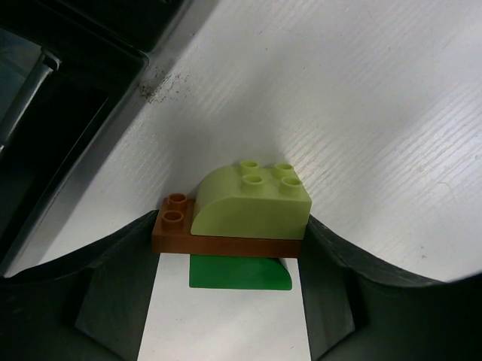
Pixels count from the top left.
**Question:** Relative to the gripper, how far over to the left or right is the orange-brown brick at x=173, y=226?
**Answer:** Left: 21mm

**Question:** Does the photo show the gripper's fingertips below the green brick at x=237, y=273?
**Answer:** No

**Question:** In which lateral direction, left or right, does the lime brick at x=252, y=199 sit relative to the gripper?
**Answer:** Right

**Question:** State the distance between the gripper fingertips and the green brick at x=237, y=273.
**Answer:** 31mm

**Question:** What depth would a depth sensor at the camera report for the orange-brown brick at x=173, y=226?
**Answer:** 120mm

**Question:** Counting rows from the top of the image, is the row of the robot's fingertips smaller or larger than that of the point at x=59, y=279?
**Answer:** Smaller

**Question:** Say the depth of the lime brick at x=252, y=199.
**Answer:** 112mm

